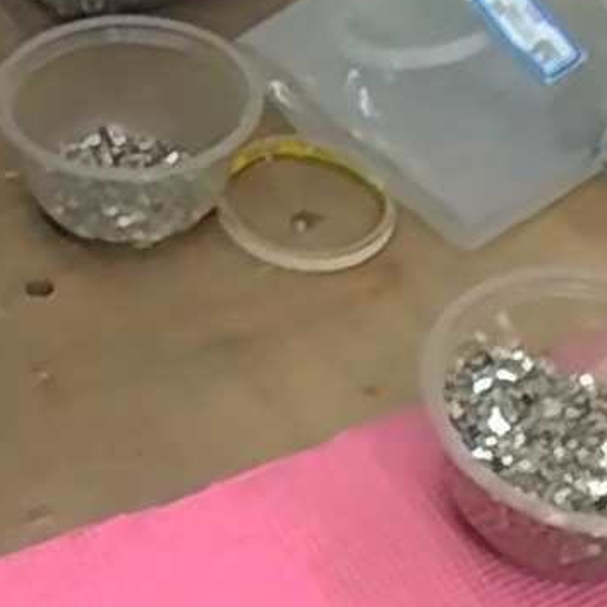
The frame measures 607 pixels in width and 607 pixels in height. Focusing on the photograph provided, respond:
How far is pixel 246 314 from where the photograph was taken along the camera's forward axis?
568 mm

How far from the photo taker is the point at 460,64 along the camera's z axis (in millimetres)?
667

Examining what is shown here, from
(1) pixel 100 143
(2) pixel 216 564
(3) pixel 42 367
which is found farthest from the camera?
(1) pixel 100 143

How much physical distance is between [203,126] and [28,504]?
216 millimetres

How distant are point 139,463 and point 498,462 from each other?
0.441ft

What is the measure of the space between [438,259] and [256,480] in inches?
6.19

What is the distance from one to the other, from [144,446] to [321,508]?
7.2 centimetres

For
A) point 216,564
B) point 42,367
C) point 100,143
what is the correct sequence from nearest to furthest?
point 216,564
point 42,367
point 100,143

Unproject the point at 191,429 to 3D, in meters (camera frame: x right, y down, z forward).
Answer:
(-0.043, 0.048, 0.509)

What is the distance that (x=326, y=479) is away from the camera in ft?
1.63

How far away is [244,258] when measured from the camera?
58.7 cm

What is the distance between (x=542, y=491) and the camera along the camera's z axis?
44.5 centimetres

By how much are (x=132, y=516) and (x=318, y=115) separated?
0.24 meters

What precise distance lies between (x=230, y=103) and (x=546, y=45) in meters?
0.18

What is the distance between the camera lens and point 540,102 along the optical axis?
674 mm

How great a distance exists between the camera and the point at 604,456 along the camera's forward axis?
468 millimetres

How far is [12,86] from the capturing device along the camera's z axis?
1.941 feet

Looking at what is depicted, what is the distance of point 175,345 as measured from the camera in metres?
0.55

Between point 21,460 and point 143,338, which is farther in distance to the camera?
point 143,338

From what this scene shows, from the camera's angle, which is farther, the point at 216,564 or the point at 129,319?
the point at 129,319

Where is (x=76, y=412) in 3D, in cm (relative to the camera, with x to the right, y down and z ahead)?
(-8.9, 4.3, 51.7)

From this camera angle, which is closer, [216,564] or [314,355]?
[216,564]

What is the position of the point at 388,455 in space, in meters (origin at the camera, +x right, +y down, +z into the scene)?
(0.032, 0.057, 0.505)
